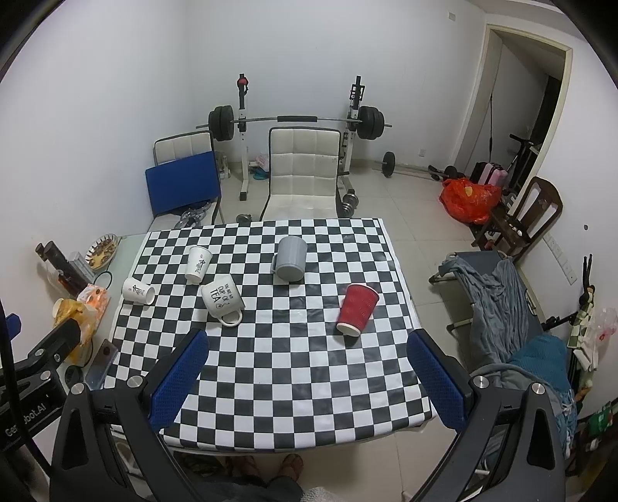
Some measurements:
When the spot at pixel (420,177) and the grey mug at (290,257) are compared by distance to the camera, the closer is the grey mug at (290,257).
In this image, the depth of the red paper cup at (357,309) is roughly 55.2 cm.
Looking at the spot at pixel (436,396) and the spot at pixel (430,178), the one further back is the spot at pixel (430,178).
